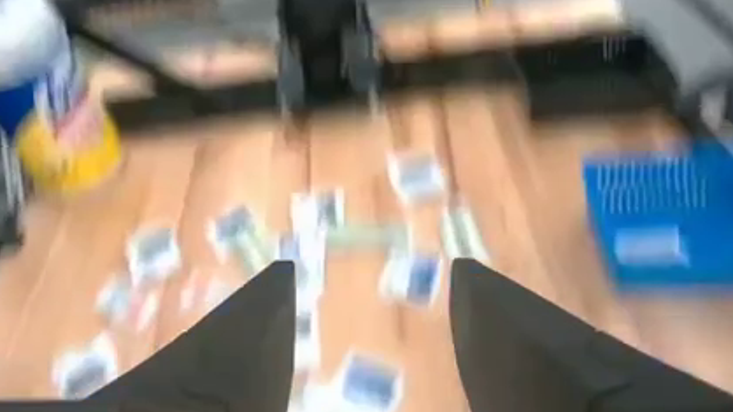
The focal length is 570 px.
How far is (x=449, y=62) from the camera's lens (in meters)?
0.698

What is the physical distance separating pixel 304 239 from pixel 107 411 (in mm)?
514

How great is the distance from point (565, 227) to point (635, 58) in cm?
25.6

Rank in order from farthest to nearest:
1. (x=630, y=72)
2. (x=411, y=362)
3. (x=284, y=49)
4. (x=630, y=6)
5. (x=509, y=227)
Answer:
(x=630, y=6)
(x=284, y=49)
(x=630, y=72)
(x=509, y=227)
(x=411, y=362)

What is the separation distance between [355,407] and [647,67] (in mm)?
478

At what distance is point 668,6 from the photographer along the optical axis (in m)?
2.394

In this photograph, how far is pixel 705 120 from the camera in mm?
587

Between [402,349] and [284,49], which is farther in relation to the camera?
[284,49]

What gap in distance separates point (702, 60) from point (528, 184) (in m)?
1.927

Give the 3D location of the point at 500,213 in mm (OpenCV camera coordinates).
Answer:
(125, 6, 548)

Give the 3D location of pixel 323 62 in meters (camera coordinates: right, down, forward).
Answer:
(-0.051, -0.168, 0.657)

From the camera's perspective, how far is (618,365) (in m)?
0.068

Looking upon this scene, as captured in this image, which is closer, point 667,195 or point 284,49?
point 667,195

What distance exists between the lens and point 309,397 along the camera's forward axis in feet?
1.426

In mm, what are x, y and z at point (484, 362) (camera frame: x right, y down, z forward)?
(18, 24, 90)

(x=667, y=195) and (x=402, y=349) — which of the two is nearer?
(x=402, y=349)

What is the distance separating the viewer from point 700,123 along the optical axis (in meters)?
0.582

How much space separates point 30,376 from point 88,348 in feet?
0.169

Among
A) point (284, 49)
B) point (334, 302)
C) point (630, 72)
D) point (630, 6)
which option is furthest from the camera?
point (630, 6)

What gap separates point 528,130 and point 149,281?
42.1cm

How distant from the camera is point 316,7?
602mm

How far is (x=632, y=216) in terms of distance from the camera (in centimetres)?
52.6

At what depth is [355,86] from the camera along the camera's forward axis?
67.7 cm
